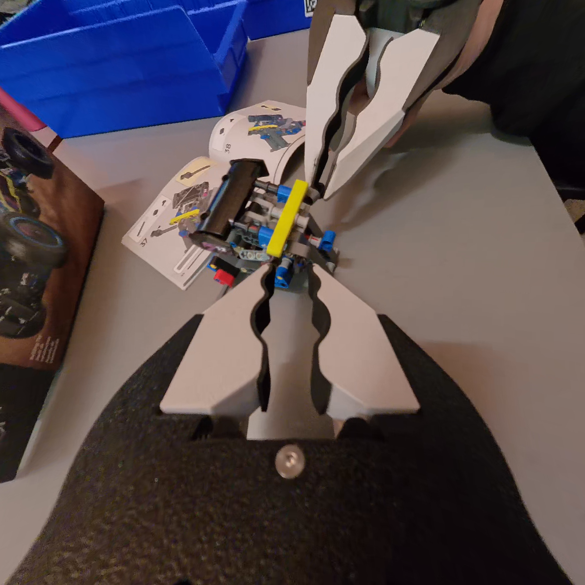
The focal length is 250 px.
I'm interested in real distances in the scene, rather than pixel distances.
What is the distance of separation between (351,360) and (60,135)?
1.736 ft

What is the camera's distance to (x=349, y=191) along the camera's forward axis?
229 mm

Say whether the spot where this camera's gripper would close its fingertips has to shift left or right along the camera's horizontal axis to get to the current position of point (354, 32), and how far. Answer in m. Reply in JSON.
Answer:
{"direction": "right", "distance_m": 0.037}

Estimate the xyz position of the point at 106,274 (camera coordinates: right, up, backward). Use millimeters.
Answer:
(-177, 17, -233)

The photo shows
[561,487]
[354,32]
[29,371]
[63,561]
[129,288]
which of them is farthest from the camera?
[129,288]

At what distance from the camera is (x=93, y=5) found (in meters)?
0.38

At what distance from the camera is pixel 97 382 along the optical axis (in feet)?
0.61

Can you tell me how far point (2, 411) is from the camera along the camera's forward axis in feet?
0.52

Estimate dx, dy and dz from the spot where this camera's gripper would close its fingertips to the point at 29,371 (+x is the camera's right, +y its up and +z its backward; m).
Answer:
(-0.186, -0.070, -0.021)

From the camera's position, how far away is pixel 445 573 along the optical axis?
1.48 inches

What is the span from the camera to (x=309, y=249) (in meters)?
0.15

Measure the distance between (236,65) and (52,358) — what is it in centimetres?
38.6

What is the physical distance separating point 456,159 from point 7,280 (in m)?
0.37

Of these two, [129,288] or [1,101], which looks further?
[1,101]

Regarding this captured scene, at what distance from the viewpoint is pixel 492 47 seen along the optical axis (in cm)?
17.6

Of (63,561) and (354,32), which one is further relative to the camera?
(354,32)

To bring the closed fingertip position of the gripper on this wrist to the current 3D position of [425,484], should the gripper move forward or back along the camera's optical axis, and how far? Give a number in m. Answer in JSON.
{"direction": "back", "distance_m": 0.106}

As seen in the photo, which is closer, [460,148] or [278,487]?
[278,487]

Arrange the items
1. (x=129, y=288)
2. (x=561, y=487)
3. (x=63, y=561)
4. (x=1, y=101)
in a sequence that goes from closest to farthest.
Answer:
1. (x=63, y=561)
2. (x=561, y=487)
3. (x=129, y=288)
4. (x=1, y=101)

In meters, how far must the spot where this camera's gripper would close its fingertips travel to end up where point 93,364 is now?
0.18

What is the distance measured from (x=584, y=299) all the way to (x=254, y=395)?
214 millimetres

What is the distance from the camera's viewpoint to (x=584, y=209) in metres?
0.37

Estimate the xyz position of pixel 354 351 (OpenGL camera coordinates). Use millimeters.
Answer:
(20, -19, -80)

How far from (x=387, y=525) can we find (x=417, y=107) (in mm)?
219

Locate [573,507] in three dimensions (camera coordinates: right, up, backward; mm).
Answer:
(133, -101, -116)

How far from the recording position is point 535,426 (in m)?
0.13

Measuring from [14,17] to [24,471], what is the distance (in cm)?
53.8
